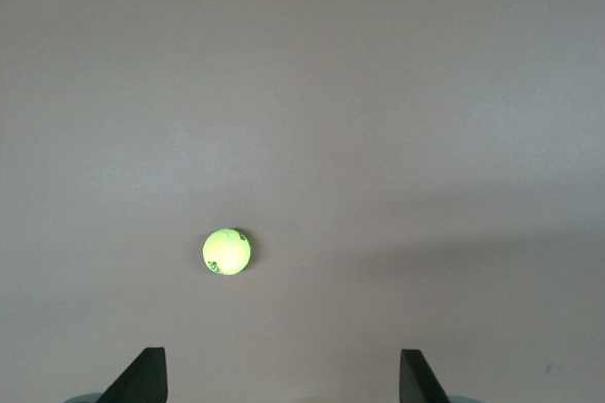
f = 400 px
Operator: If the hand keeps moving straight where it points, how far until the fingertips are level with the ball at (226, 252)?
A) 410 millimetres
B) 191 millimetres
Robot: A
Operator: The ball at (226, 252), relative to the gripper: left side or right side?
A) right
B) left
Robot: B
